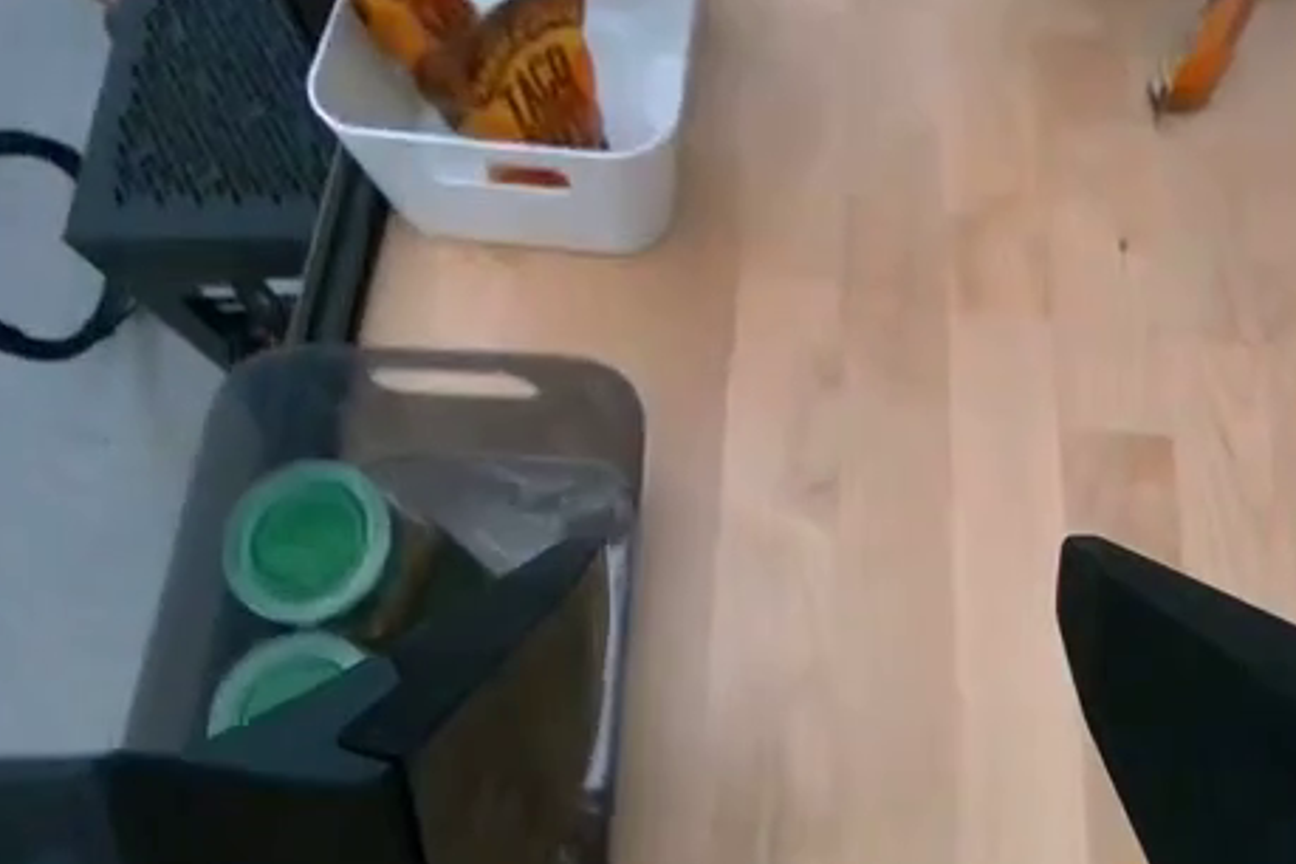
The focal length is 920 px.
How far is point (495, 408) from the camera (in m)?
0.330
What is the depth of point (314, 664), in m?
0.232
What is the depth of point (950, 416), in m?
0.385
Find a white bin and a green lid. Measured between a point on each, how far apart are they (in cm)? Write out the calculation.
White bin: pixel (605, 213), depth: about 36.8 cm
Green lid: pixel (309, 535), depth: about 24.4 cm
Difference in the image plane: about 13.0 cm
Depth difference = 36.8 - 24.4 = 12.4 cm
Total distance = sqrt(difference in the image plane^2 + depth difference^2) = sqrt(13.0^2 + 12.4^2) = 18.0 cm
